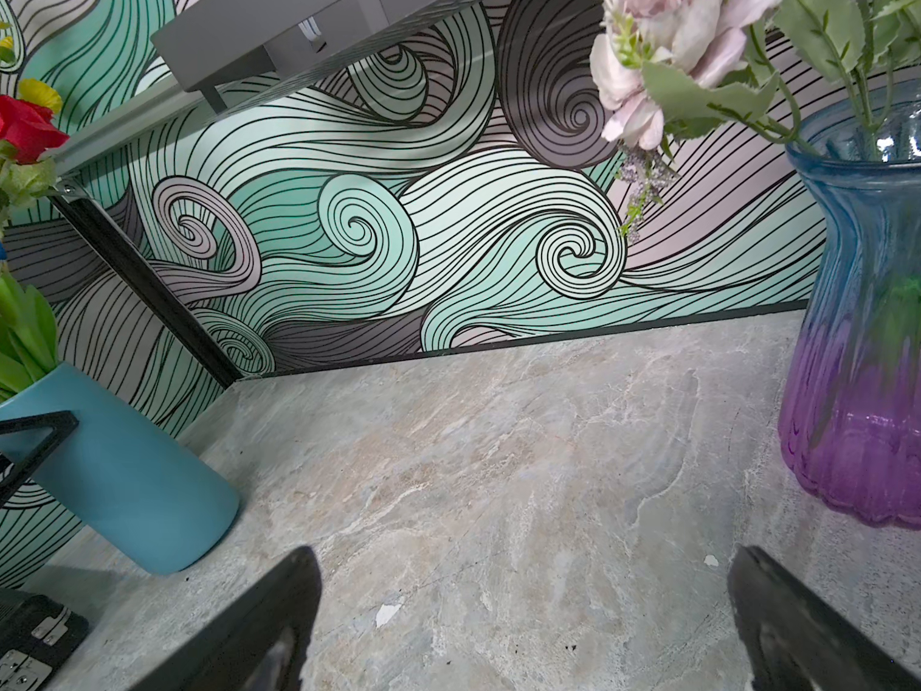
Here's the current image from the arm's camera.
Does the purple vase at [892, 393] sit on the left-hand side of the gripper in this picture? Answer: No
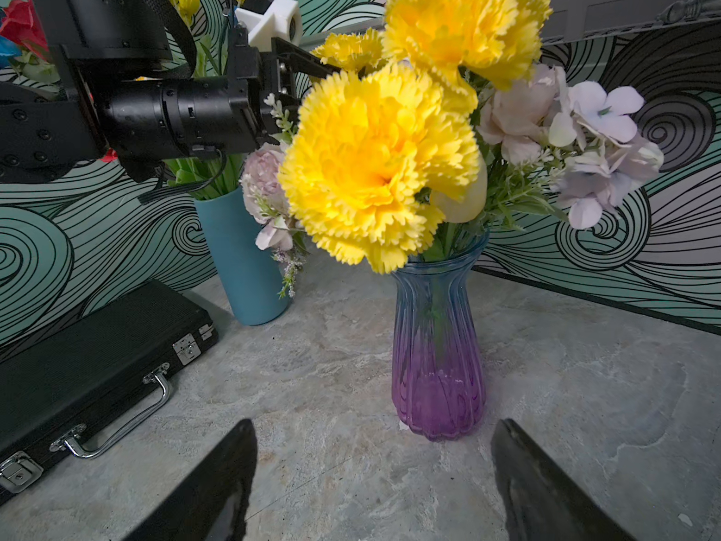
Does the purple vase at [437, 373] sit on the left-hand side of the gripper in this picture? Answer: No
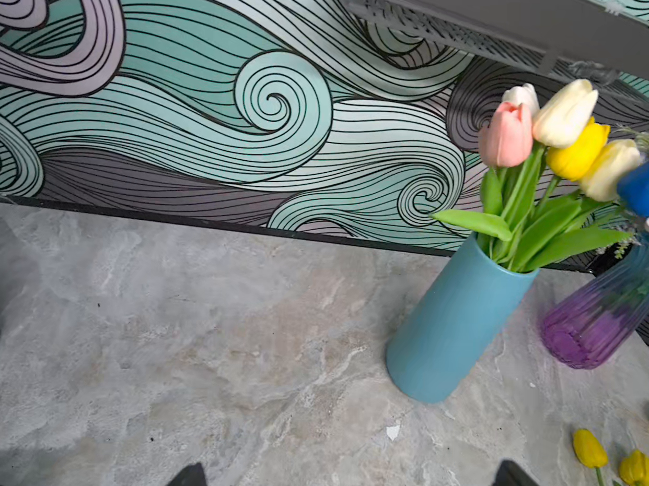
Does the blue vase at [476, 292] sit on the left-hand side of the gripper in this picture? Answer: No
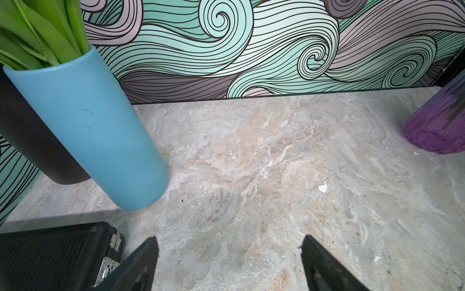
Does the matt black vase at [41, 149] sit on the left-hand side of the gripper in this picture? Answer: Yes
